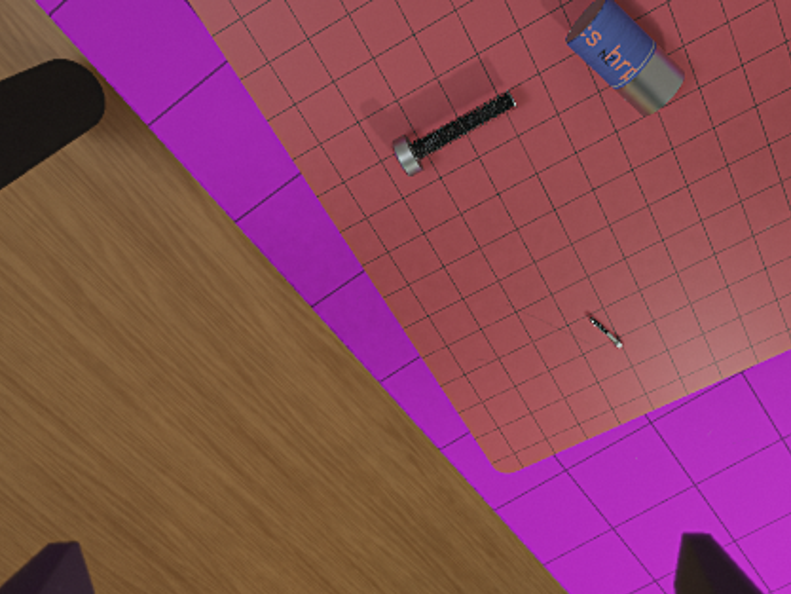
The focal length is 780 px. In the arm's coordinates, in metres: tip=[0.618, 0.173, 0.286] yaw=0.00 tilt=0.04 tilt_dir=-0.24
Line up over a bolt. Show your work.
Bolt: pixel (446, 133)
Where the gripper would land: (404, 103)
Gap right in the picture ≈ 0.020 m
Gap up in the picture ≈ -0.011 m
Picture right, in the arm's axes = (cos(yaw), sin(yaw)) = (cos(0.00), sin(0.00)) = (1.000, 0.000)
Picture up, in the arm's axes = (-sin(yaw), cos(yaw)) = (0.000, 1.000)
Move = gap right × picture right + gap up × picture up = 0.020 × (1.000, 0.000) + (-0.011) × (0.000, 1.000) = (0.020, -0.011) m
Goal = tip + move = (0.618, 0.173) + (0.020, -0.011) = (0.638, 0.162) m
Distance to move = √(0.020² + (-0.011)²) = 0.023 m
Lined up to begin with (within 0.02 m)? 0.023 ≥ 0.02, so no
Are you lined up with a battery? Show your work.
Battery: pixel (625, 55)
Where the gripper would land: (404, 103)
Gap right in the picture ≈ 0.097 m
Gap up in the picture ≈ 0.023 m
Picture right, in the arm's axes = (cos(yaw), sin(yaw)) = (cos(0.00), sin(0.00)) = (1.000, 0.000)
Picture up, in the arm's axes = (-sin(yaw), cos(yaw)) = (0.000, 1.000)
Move = gap right × picture right + gap up × picture up = 0.097 × (1.000, 0.000) + 0.023 × (0.000, 1.000) = (0.097, 0.023) m
Goal = tip + move = (0.618, 0.173) + (0.097, 0.023) = (0.715, 0.196) m
Distance to move = √(0.097² + 0.023²) = 0.100 m
Lined up (within 0.02 m)? 0.100 ≥ 0.02, so no
